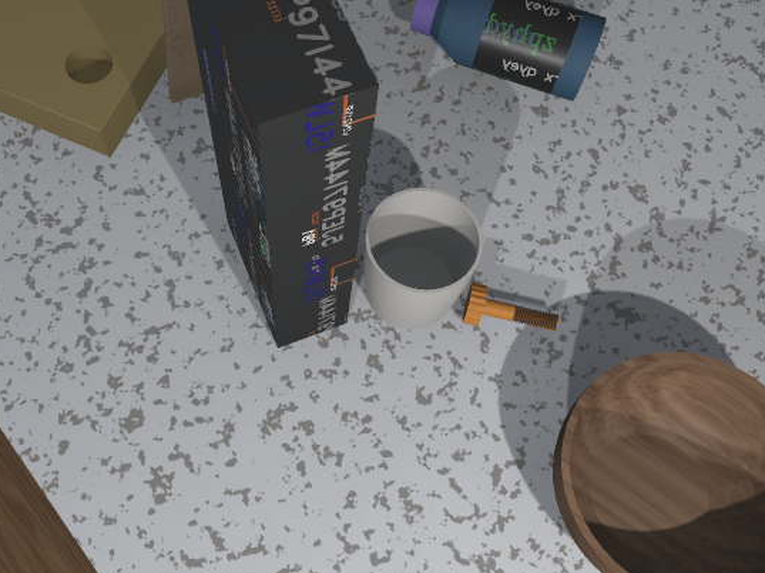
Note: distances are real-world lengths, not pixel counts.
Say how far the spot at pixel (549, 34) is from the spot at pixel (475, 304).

6.8 inches

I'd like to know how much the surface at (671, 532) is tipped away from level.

0°

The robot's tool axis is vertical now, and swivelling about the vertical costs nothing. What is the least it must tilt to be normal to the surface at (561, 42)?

31°

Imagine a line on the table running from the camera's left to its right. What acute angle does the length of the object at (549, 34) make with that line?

20°

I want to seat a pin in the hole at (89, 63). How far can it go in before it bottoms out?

0.7 inches

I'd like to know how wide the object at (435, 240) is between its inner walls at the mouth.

2.3 inches

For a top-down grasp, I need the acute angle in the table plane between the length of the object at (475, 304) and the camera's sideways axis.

12°

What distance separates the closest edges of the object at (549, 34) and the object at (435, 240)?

4.8 inches

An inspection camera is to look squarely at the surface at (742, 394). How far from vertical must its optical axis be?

85°

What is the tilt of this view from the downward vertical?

24°

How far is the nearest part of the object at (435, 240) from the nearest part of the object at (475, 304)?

0.2 inches

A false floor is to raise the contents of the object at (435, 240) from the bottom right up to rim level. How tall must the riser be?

2.3 inches

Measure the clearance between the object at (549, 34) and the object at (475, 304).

5.5 inches

